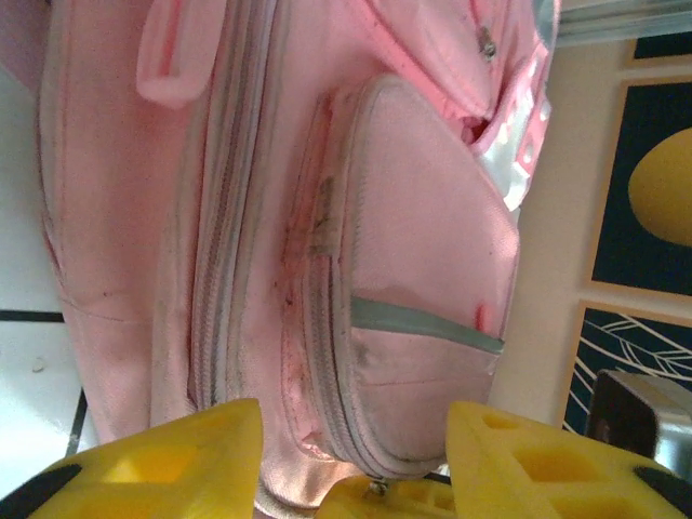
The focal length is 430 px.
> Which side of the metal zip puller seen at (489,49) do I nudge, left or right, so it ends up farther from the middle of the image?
left
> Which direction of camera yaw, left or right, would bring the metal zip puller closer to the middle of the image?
right
